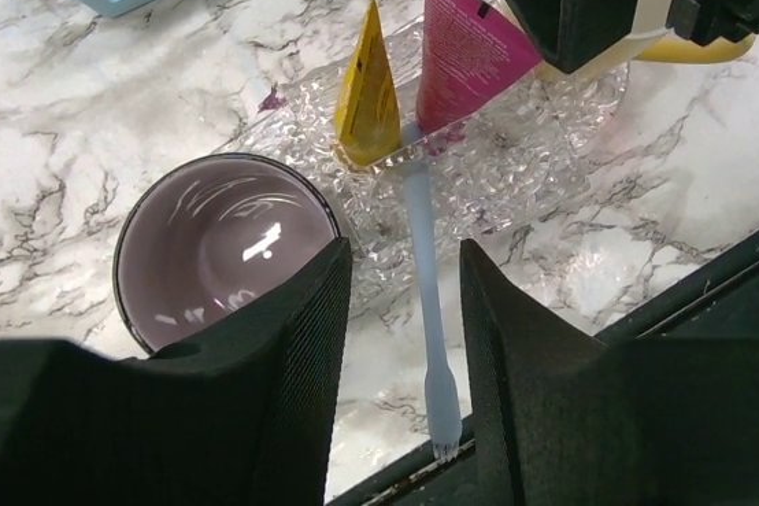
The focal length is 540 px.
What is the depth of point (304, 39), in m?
0.311
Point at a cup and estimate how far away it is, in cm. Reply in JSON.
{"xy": [228, 225], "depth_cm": 28.0}
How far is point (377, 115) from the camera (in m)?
0.189
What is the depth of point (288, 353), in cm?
8.3
